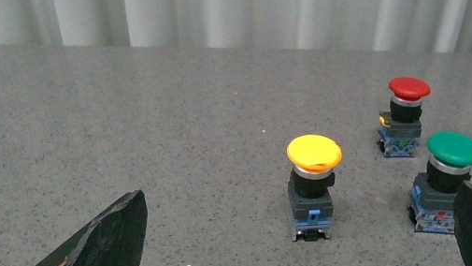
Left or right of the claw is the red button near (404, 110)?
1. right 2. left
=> 1.
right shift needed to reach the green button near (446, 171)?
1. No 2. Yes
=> 2.
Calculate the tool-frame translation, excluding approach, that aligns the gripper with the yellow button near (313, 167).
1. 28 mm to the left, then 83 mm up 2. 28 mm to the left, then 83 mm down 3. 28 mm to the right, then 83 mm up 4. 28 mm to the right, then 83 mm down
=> 4.
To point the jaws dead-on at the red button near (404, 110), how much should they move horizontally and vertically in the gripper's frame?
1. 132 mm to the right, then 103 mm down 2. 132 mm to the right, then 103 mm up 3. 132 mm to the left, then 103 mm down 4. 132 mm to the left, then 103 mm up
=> 1.
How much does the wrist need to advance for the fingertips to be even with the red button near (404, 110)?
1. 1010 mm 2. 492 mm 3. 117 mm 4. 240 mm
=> 4.
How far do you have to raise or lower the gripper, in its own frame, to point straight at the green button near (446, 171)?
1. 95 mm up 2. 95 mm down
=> 2.
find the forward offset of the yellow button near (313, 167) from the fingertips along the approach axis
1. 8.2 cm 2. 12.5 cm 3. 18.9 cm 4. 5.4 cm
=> 2.
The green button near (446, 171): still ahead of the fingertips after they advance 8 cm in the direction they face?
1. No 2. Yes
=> 2.
